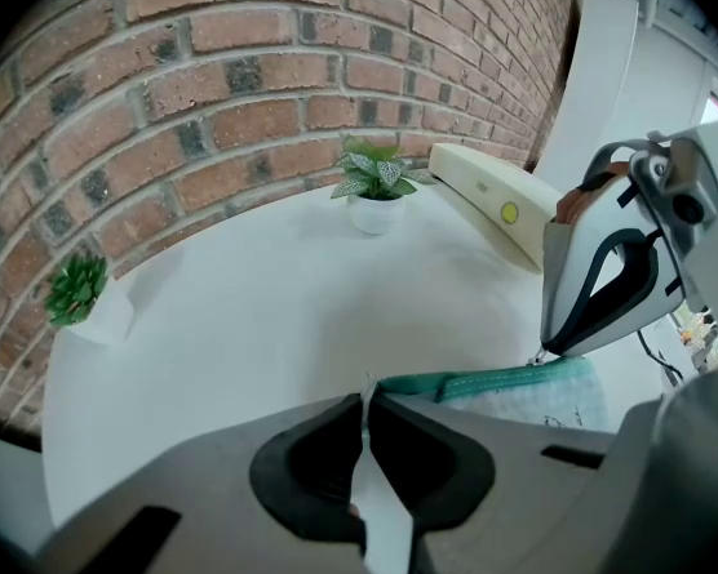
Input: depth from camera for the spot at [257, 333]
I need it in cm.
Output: 13.2 cm.
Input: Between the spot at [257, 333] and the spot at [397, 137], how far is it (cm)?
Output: 39.1 cm.
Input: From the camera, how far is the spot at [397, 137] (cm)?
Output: 31.4 cm.
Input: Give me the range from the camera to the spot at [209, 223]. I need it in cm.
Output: 22.6 cm.
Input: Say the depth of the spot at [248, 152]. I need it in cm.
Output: 20.3 cm.
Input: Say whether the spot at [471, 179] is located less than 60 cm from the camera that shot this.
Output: Yes.
